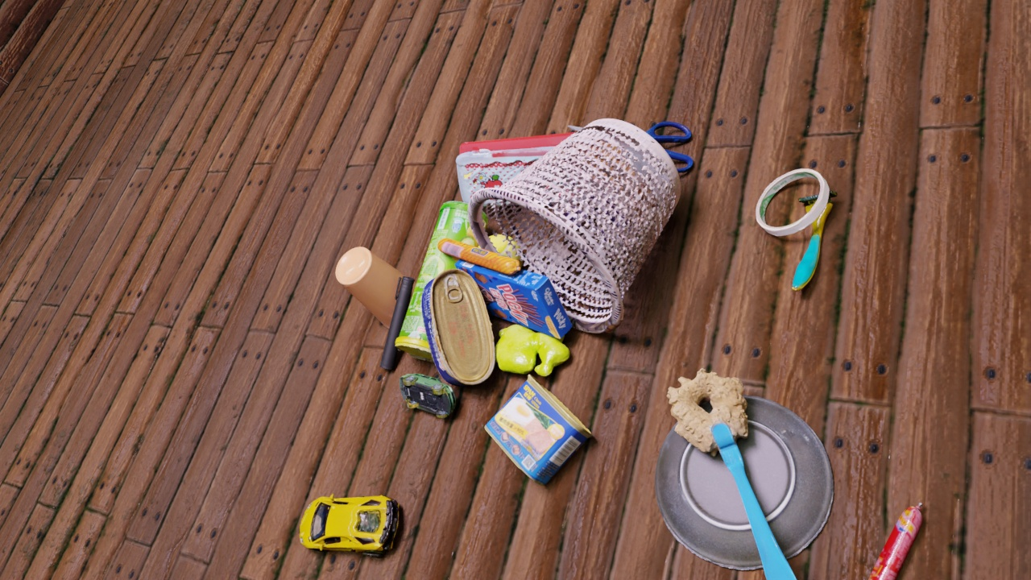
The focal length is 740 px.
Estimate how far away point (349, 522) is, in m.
0.902
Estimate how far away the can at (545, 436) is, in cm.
85.9
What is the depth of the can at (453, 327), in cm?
94.0
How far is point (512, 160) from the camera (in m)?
0.985
